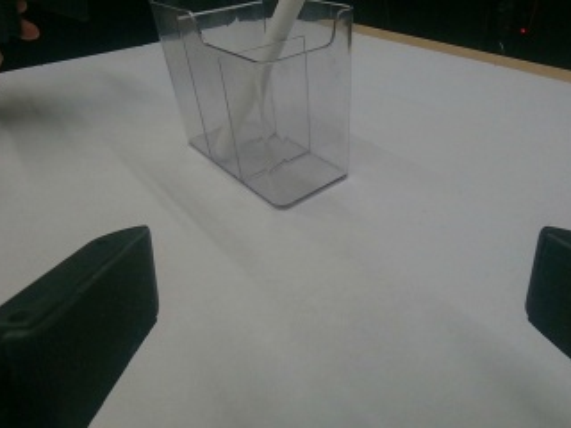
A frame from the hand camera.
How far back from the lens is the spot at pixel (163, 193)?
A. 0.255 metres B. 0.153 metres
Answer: A
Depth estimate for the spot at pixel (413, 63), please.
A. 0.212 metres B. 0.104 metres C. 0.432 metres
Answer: C
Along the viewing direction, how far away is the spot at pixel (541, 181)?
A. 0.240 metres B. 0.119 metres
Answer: A
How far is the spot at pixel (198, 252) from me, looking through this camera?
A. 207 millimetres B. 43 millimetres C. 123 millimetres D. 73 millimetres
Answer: A
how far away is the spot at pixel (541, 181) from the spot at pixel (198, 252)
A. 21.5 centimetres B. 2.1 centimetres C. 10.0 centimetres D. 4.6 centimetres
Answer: A
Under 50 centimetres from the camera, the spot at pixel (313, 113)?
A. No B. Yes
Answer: B
